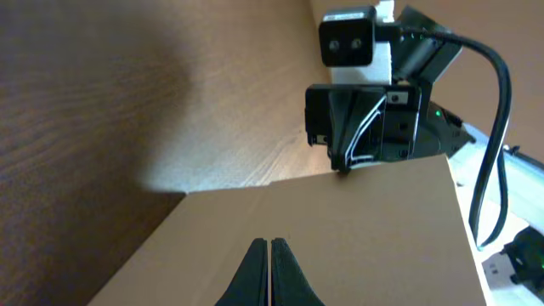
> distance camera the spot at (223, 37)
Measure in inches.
Approximately 15.3 inches.
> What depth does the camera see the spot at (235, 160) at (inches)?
Approximately 14.7 inches.
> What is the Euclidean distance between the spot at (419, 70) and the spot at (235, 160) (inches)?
Approximately 9.5 inches.
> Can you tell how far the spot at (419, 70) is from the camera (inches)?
Approximately 11.2 inches.
